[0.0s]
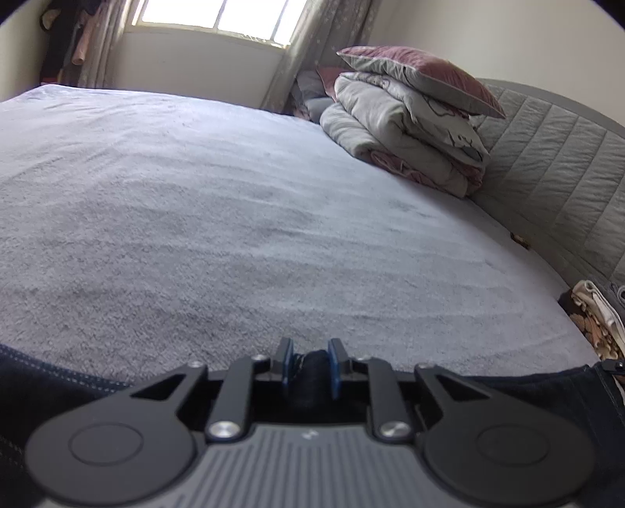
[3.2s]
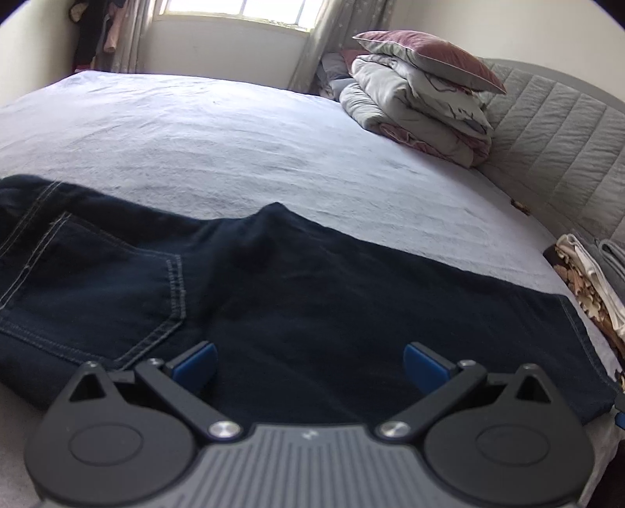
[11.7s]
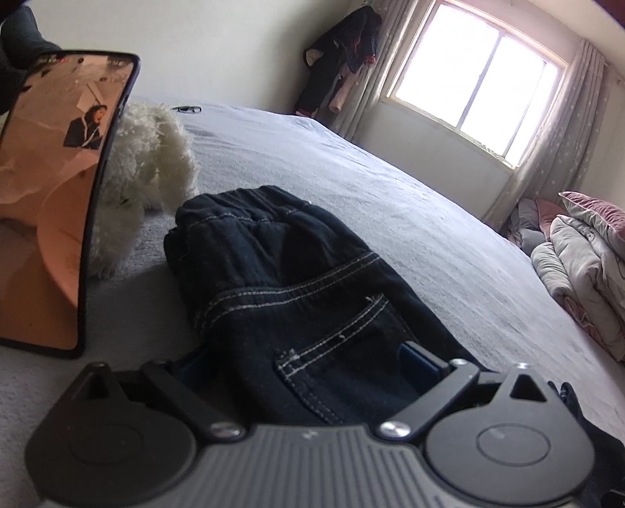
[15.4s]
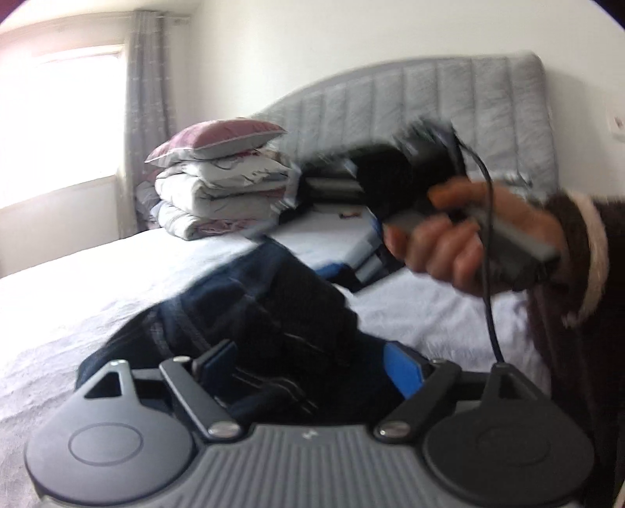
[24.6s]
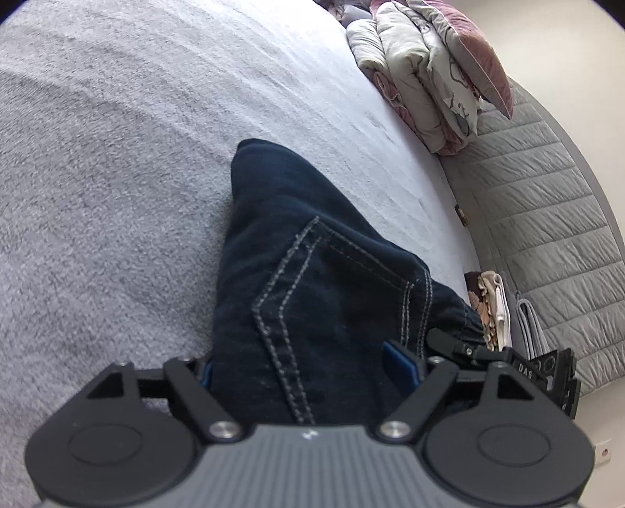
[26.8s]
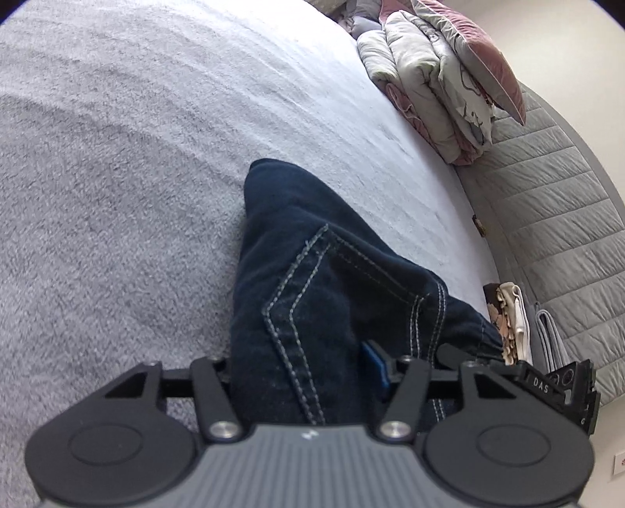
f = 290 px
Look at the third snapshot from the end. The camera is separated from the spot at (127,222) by 206 centimetres.
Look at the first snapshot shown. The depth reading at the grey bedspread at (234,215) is 28 centimetres.
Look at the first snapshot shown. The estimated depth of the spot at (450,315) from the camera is 27 centimetres.
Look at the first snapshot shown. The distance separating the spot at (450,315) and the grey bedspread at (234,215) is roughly 24 centimetres.
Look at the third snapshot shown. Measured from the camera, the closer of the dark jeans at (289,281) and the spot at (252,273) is the spot at (252,273).
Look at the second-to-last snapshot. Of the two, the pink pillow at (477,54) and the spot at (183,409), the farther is the pink pillow at (477,54).
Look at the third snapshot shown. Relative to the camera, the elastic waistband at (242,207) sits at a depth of 17 centimetres.
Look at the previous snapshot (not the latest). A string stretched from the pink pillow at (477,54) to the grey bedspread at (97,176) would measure 95 centimetres.
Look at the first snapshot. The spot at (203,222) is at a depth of 25 centimetres.
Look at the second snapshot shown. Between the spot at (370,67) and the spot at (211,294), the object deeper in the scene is the spot at (370,67).
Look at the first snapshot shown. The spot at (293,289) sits 22 centimetres from the camera.
